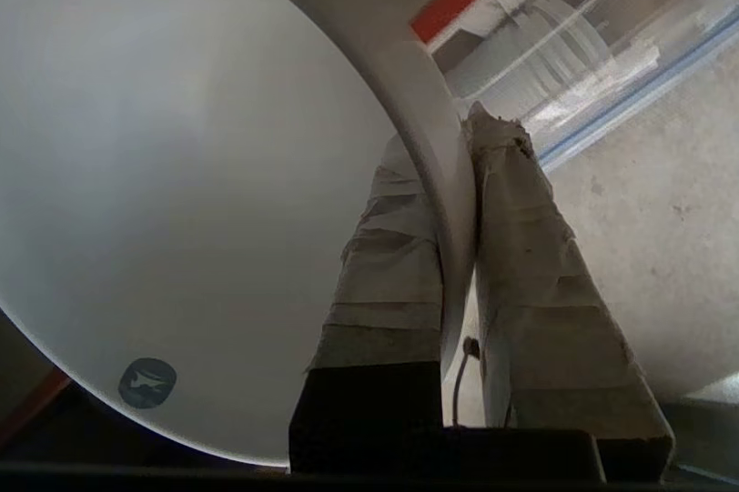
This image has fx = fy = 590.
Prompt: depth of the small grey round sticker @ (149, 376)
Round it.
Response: 13 centimeters

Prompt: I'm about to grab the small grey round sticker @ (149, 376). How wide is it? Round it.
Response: 1 centimeter

